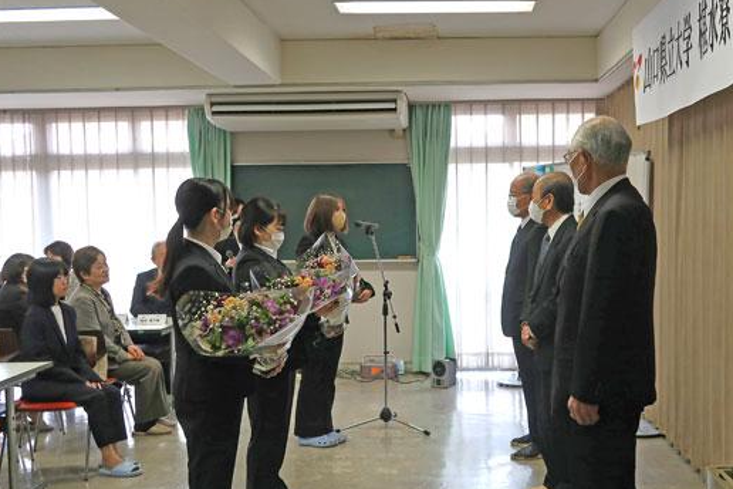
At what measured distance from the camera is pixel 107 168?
8.00m

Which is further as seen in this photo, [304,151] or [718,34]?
[304,151]

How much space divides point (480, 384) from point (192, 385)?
4490 millimetres

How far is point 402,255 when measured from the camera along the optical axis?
25.3 ft

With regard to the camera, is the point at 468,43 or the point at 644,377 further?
the point at 468,43

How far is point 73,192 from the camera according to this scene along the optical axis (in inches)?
316

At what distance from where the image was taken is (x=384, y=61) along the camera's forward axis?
6.74m

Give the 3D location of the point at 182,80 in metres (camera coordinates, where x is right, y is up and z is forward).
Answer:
(-1.53, 1.37, 6.92)

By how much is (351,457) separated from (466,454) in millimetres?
690

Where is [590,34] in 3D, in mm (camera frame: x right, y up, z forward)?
(1849, 1732, 6511)

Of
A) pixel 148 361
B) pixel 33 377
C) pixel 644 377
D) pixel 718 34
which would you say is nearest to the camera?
pixel 644 377

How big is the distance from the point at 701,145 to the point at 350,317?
4.31 metres

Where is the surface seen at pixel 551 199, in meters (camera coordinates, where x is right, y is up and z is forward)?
(0.87, 0.21, 3.71)

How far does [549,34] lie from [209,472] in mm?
4991

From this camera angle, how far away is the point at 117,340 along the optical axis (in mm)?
5504

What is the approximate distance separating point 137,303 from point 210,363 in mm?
4112

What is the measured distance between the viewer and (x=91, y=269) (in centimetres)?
517

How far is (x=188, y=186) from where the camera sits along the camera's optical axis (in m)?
2.77

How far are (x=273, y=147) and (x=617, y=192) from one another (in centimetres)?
556

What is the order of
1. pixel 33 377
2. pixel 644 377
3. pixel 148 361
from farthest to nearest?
pixel 148 361
pixel 33 377
pixel 644 377

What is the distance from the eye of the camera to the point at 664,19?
161 inches

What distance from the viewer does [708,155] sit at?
397 cm
